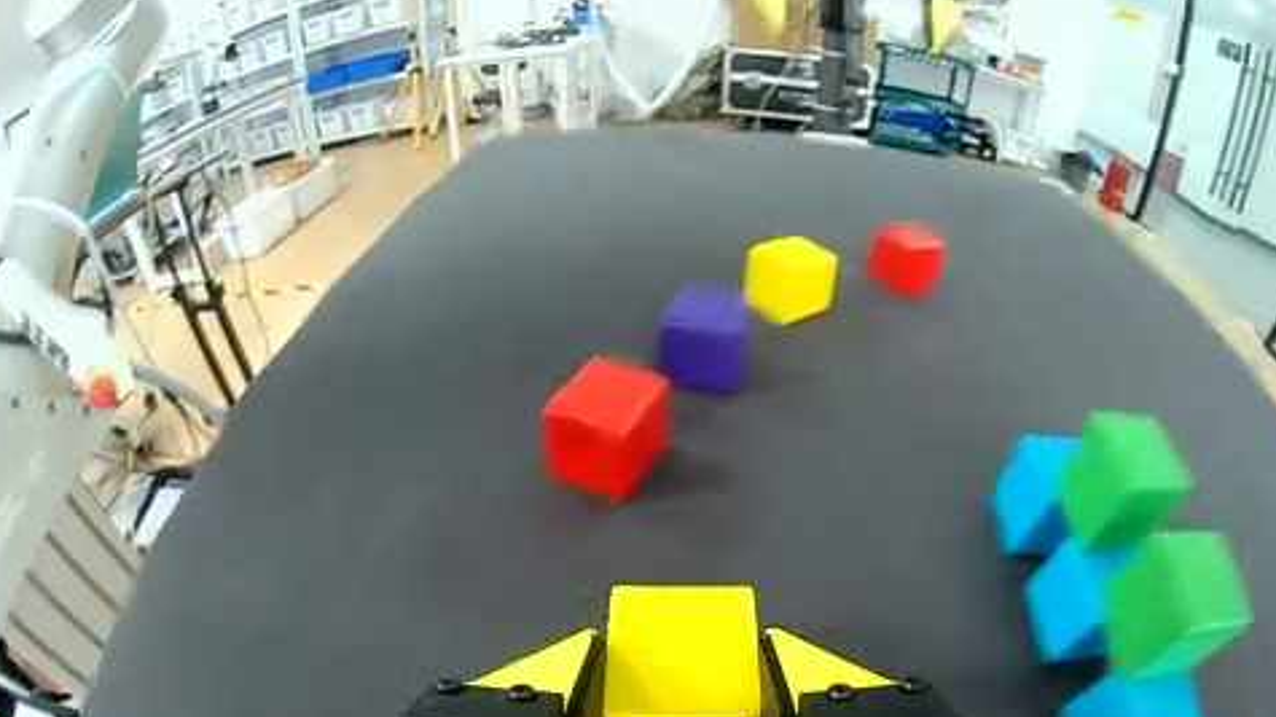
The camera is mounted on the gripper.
* **the small purple cube at (705, 331) - width:** 3 centimeters.
* **the yellow cube at (788, 269) width, estimated:** 4 centimeters.
* **lens-to-yellow cube at (788, 269) distance:** 25 centimeters.
